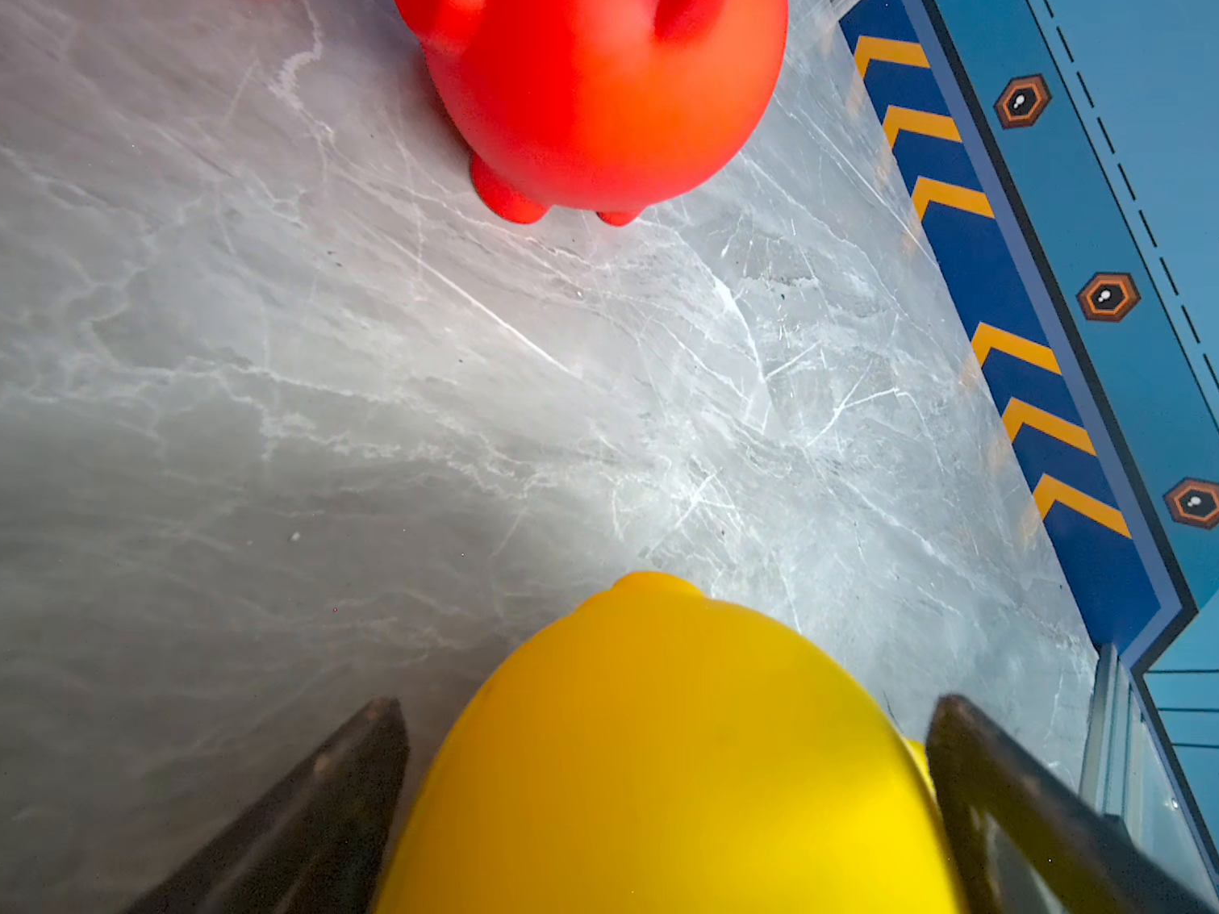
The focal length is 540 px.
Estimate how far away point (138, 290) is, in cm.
10.8
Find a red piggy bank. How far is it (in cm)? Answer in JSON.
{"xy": [603, 55], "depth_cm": 12.4}
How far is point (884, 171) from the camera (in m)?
0.46
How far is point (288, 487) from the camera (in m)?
0.12
